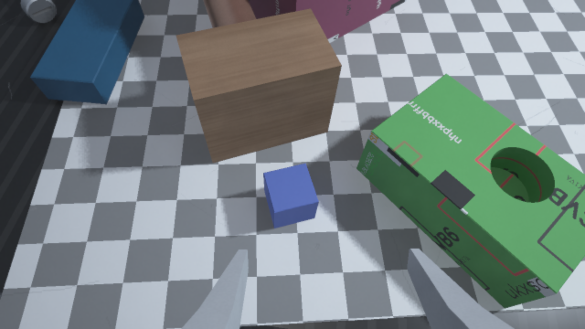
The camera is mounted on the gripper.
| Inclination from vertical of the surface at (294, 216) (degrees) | 0 degrees |
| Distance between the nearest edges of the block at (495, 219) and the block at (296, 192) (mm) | 39 mm |
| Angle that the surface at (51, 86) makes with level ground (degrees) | 90 degrees |
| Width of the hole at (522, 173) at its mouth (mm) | 35 mm |
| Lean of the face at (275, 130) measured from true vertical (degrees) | 0 degrees |
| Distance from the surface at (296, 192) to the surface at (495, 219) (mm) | 107 mm |
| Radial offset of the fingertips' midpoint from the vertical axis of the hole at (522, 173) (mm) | 129 mm |
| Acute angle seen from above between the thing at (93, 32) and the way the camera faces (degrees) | 2 degrees |
